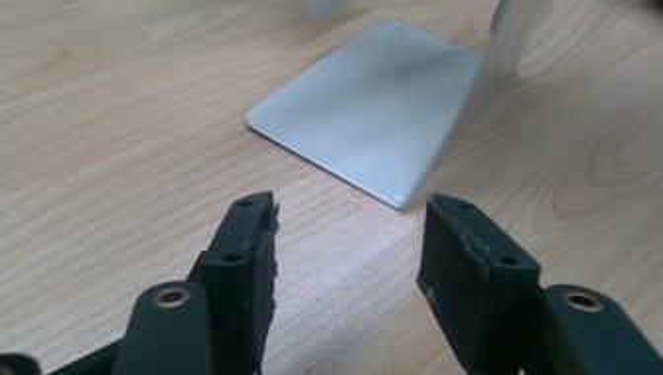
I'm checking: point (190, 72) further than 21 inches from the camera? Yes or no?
No.
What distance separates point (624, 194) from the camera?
About 18.9 centimetres.
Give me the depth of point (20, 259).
About 13.7 centimetres.
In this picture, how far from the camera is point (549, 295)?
About 7.0 centimetres.
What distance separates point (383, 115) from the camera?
About 21.2 centimetres.
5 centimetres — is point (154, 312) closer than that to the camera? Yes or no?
No.
